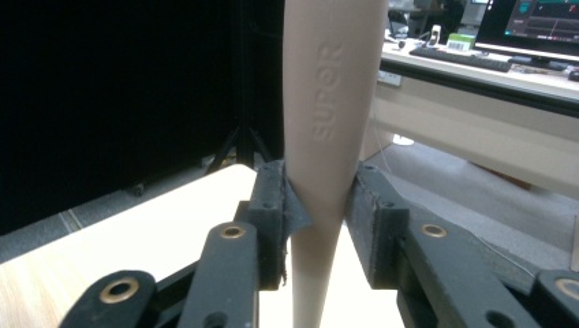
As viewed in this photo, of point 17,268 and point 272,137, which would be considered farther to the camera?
point 272,137

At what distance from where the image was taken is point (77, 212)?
1.419 meters

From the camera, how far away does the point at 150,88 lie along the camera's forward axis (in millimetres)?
1272

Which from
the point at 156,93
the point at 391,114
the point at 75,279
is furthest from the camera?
the point at 391,114

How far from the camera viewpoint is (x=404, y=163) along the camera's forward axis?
6.596 ft

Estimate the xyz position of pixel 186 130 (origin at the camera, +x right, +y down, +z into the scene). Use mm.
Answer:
(-516, -167, 1493)

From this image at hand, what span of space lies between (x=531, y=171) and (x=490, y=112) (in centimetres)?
30.0

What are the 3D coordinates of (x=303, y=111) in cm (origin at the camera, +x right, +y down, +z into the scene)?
(0.4, -1.4, 8.1)

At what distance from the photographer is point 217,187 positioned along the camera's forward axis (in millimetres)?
612

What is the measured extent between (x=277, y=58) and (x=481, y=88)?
880mm

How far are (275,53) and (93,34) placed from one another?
74.9cm

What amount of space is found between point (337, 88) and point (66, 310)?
47.4 centimetres

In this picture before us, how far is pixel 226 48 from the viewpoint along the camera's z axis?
1.455m

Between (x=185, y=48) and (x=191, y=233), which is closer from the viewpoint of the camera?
(x=191, y=233)

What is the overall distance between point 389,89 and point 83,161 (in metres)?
1.453

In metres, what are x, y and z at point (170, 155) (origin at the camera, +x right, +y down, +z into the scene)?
(-0.595, -0.043, 1.484)

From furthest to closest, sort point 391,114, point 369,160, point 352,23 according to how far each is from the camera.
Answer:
point 369,160
point 391,114
point 352,23

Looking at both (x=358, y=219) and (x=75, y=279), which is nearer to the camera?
(x=358, y=219)

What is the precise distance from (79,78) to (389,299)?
1.228m

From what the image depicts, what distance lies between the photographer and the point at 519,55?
1.383m

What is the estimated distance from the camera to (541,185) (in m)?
1.242

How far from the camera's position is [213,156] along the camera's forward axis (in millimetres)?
1799

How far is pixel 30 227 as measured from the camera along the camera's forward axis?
4.360 ft
